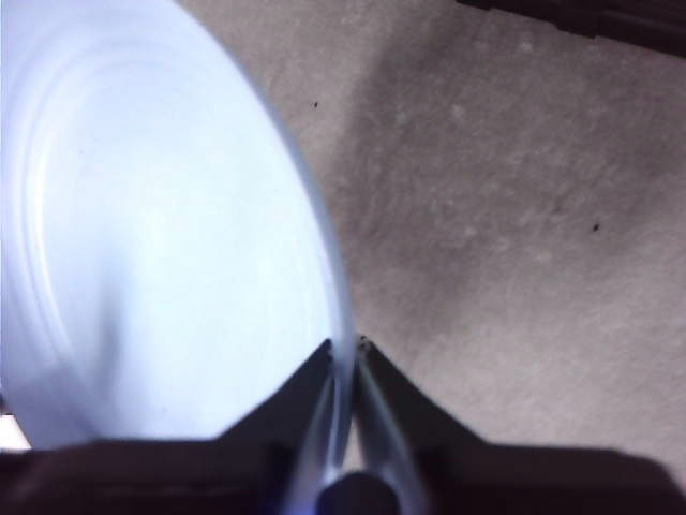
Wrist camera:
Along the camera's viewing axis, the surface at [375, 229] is 36 cm out.
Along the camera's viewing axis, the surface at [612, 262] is 30 cm out.
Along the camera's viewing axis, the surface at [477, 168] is 33 cm out.
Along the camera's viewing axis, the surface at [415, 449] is 7 cm out.
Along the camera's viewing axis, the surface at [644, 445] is 29 cm out.
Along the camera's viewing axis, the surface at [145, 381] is 19 cm out.
